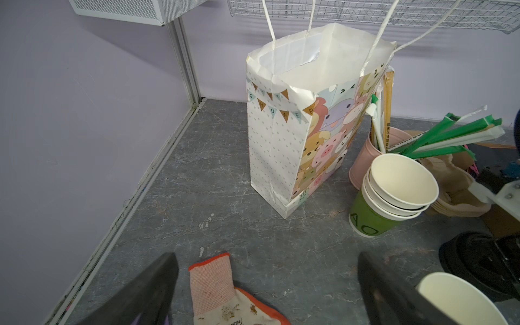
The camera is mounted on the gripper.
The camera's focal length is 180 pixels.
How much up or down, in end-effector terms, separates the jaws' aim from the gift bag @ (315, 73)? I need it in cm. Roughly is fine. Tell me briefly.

About 7cm up.

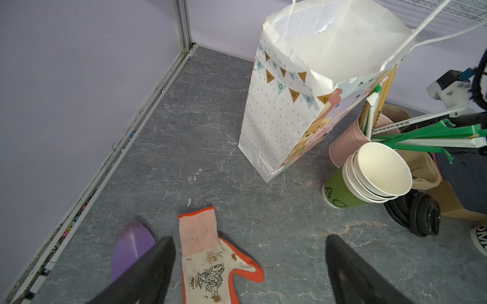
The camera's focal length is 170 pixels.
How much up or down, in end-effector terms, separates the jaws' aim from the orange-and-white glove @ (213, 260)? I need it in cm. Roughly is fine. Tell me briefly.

About 20cm down.

